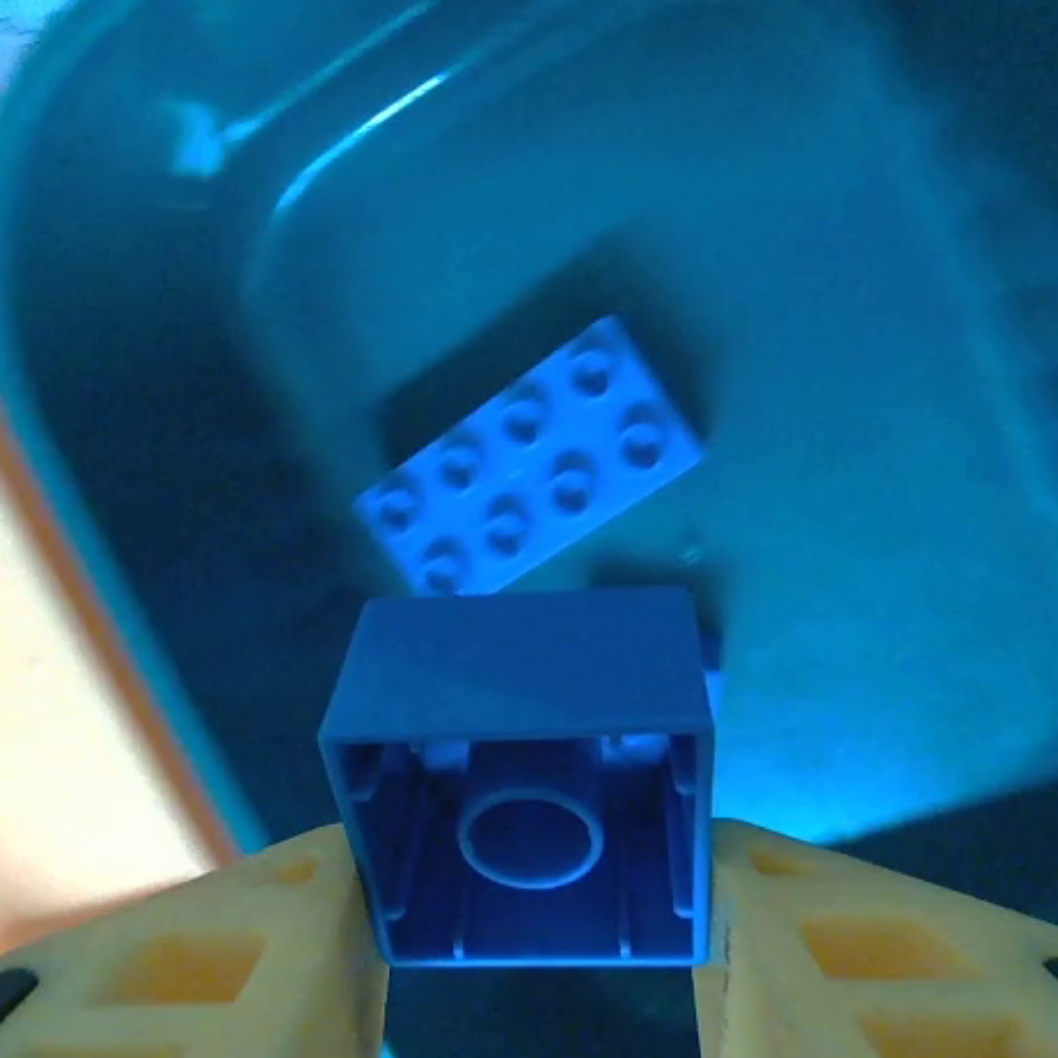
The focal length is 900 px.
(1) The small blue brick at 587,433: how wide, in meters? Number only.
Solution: 0.03
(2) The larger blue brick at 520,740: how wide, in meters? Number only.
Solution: 0.03
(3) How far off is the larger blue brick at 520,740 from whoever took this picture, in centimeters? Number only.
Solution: 8
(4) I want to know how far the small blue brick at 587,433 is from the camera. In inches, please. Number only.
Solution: 7
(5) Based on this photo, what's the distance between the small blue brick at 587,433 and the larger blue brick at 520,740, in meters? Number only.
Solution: 0.10
